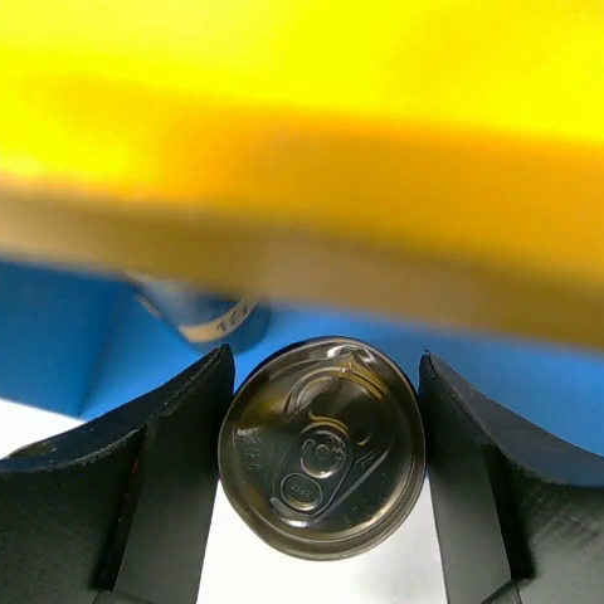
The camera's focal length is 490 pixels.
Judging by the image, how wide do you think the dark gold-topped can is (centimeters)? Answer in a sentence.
I'd put it at 5.2 cm.
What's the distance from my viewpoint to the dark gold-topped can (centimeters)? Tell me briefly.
12.5 cm or so.
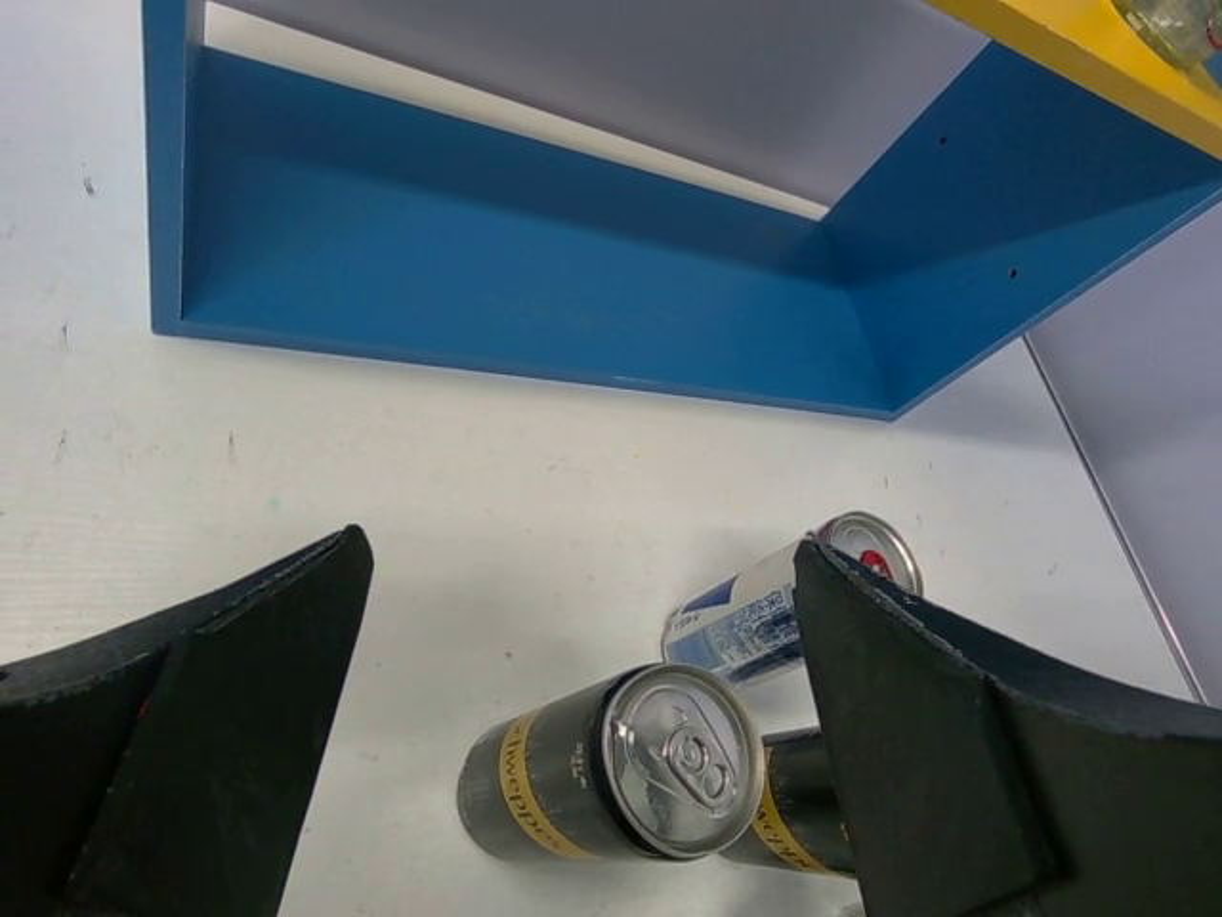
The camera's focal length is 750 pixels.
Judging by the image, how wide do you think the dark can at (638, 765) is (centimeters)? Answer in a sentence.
I'd put it at 5.1 cm.
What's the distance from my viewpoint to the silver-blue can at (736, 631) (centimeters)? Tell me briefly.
35.3 cm or so.
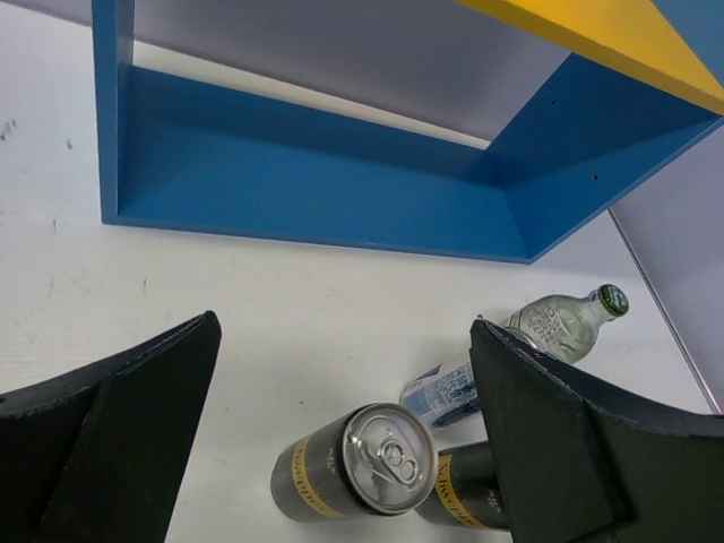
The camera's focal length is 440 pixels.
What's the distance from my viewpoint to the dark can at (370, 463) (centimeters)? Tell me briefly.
22.2 cm or so.
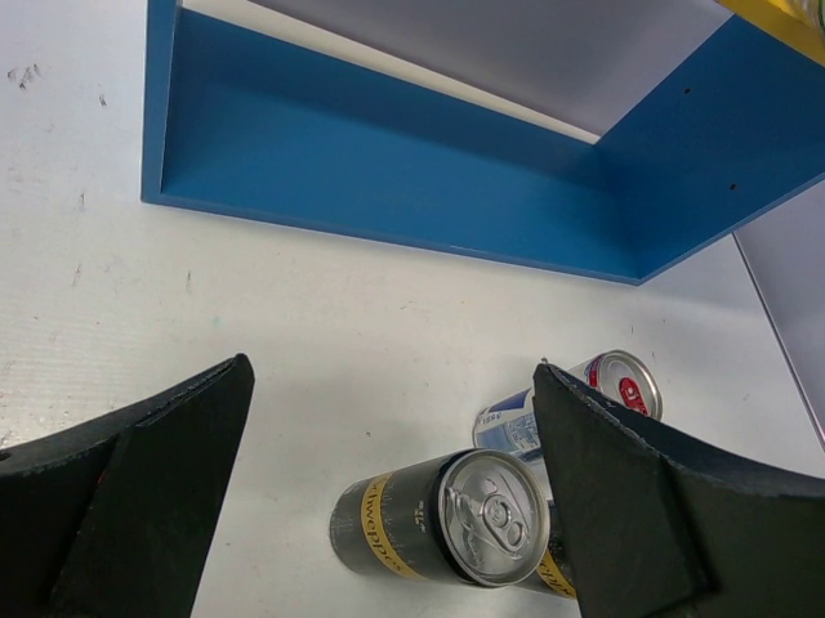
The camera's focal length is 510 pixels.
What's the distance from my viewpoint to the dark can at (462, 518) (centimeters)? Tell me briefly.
20.4 cm or so.
